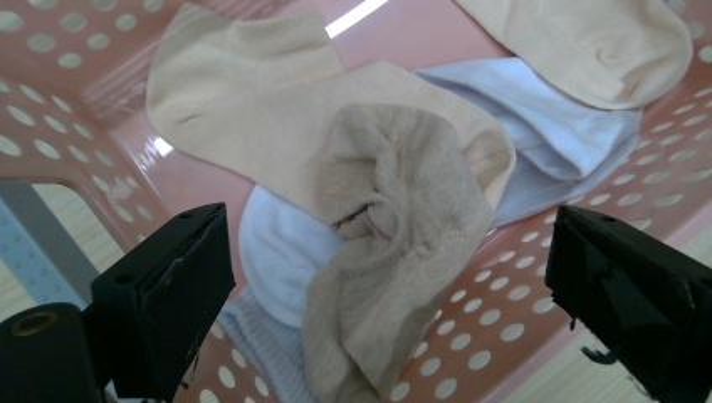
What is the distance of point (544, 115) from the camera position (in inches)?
6.49

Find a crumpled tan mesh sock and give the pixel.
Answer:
(395, 227)

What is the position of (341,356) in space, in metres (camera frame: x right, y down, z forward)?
(-0.006, 0.062, 0.146)

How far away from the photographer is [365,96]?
17.3 cm

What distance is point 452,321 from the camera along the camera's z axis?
0.157 metres

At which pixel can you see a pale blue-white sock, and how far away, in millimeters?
(558,140), 159 millimeters

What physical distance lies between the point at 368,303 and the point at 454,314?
43 mm

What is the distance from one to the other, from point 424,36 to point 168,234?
0.171 meters

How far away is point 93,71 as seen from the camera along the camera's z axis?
0.171m

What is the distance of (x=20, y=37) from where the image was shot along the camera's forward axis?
139mm

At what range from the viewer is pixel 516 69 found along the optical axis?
0.192m

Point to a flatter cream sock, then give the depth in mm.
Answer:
[252, 108], 183 mm

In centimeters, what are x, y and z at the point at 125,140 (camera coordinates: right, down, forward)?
(-11.6, -3.1, 18.1)

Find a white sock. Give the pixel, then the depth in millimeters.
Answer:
(281, 252), 176 millimeters

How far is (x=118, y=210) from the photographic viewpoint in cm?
14.6

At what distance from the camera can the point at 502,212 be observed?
188 mm

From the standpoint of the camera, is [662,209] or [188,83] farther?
[188,83]

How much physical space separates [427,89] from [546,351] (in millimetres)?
118

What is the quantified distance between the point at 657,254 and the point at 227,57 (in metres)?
0.183

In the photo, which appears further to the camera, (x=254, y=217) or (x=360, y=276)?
(x=254, y=217)

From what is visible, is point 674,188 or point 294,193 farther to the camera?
point 294,193
